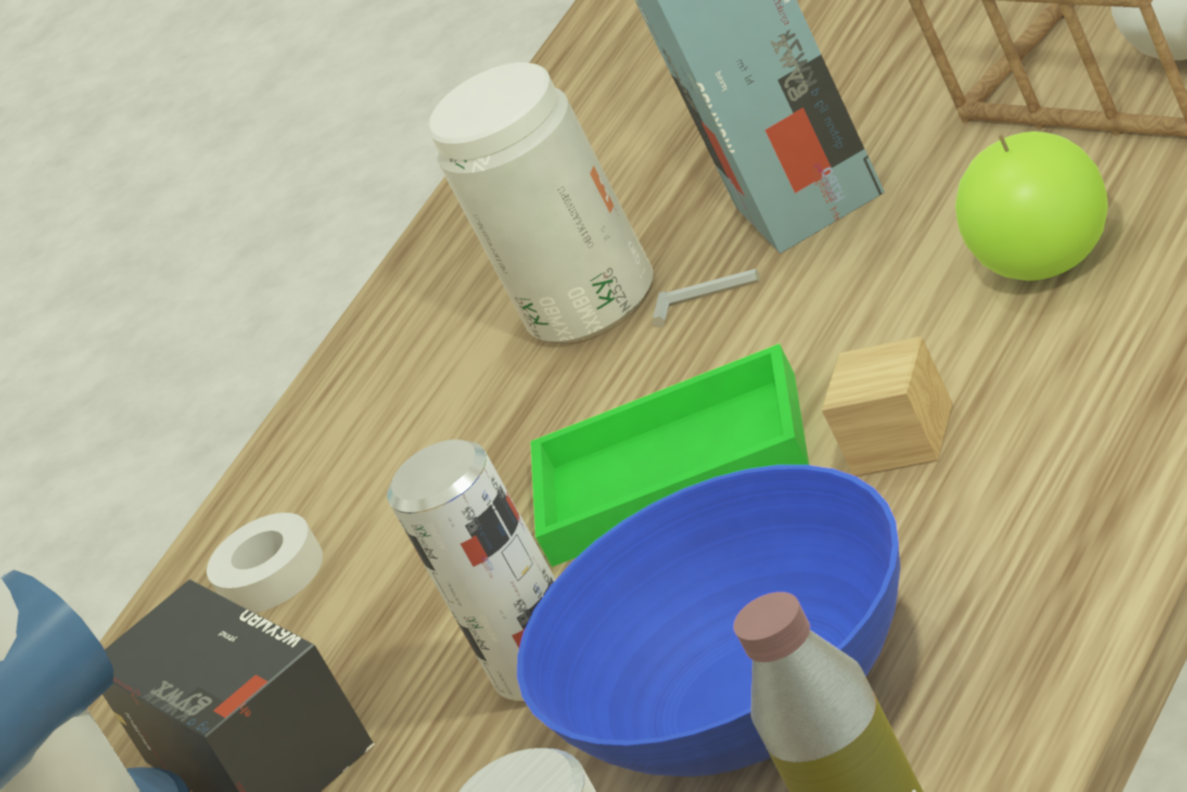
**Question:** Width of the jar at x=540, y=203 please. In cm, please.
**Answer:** 8

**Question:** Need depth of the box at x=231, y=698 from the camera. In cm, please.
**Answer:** 194

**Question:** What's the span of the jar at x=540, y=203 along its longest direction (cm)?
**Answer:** 16

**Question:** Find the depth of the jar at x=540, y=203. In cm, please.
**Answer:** 216

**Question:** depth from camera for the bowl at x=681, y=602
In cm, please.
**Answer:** 193

